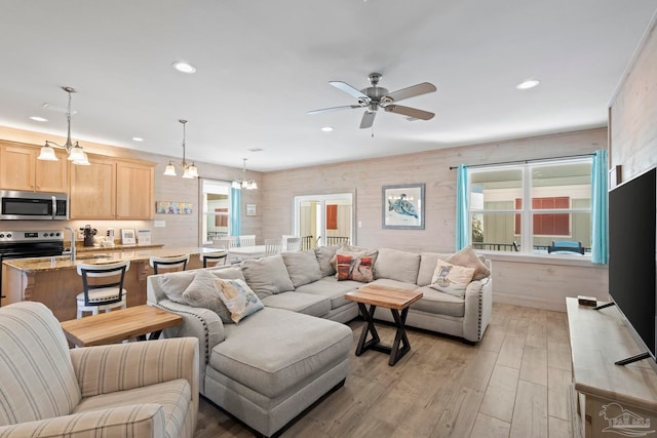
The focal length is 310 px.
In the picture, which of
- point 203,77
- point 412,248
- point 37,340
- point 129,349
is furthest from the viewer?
point 412,248

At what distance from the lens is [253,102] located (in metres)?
3.39

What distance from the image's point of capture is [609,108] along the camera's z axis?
3.45m

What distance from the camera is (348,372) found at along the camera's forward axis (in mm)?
2572

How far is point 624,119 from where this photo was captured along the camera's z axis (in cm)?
283

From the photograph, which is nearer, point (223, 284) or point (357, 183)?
point (223, 284)

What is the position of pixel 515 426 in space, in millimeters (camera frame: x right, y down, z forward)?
(1230, 1362, 2051)

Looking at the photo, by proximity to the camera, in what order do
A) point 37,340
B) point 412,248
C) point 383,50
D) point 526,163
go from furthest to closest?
1. point 412,248
2. point 526,163
3. point 383,50
4. point 37,340

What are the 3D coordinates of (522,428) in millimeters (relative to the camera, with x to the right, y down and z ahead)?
(1256, 1359, 2027)

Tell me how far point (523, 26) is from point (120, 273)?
4.08 meters

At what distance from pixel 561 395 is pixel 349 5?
10.4 feet

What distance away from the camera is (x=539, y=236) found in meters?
4.93

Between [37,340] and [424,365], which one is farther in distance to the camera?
[424,365]

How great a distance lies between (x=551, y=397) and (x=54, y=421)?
3.01 meters

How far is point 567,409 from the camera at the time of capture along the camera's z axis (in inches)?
87.4

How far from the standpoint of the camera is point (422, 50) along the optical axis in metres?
2.36

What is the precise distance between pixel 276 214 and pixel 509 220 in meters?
5.25

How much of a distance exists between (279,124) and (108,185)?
324cm

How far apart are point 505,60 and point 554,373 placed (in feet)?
8.83

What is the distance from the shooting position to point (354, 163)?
22.2ft

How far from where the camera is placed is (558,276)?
4582 millimetres

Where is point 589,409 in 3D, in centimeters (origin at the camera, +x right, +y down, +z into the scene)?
(125, 91, 149)
